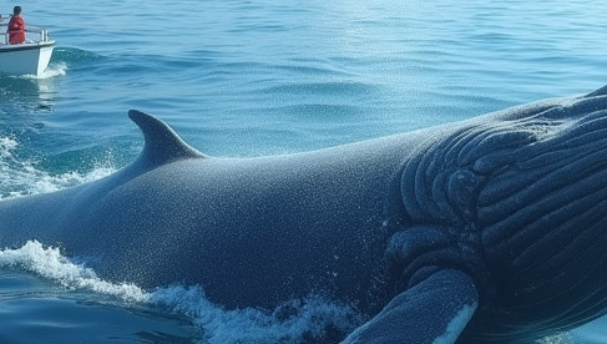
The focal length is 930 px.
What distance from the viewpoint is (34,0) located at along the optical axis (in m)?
79.1

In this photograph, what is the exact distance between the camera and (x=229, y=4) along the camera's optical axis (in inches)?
2824

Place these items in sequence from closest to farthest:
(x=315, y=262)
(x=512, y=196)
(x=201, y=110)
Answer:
(x=512, y=196)
(x=315, y=262)
(x=201, y=110)

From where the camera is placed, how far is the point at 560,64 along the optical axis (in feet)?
99.7

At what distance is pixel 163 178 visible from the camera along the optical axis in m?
10.7

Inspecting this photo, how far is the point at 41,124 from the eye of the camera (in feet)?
81.6

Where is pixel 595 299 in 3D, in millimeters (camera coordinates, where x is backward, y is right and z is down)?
(-7307, 2330, 1021)

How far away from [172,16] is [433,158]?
172ft

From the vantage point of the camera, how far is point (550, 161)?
276 inches

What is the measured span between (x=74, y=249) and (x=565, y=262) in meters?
6.42

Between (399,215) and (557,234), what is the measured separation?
1.38m

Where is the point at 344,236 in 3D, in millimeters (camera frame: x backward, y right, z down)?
(-8171, 364, 566)

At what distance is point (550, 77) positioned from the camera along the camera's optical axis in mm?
27273

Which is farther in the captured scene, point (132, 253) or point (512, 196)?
point (132, 253)

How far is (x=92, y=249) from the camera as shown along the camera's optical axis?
36.0ft

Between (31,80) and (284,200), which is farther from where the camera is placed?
(31,80)

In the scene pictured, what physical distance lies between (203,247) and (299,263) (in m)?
1.37

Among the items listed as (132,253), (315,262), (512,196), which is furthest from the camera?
(132,253)

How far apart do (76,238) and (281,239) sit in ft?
12.0

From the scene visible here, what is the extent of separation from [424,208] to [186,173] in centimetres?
383

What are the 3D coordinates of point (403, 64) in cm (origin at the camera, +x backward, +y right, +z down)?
(-3210, 346, -373)

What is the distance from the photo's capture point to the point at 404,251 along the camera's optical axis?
7552 millimetres

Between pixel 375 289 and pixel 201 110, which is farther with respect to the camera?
pixel 201 110
